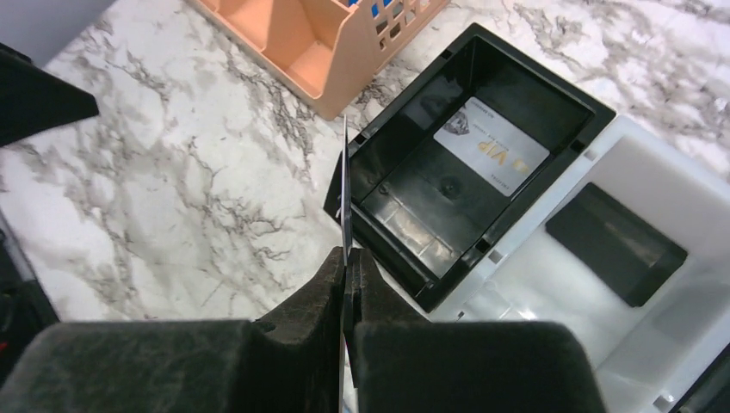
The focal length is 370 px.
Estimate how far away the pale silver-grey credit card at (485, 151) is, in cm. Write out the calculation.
Actual size ≈ 5.4 cm
Opposite edges: (471, 169), (509, 122)
Apparent size = √((509 − 471)² + (169 − 122)²) = 60 px
Distance = focal length × actual size / apparent size = 370 × 5.4 / 60 = 33.3 cm
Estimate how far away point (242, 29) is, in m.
0.39
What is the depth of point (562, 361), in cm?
3.1
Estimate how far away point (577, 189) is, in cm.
29.7
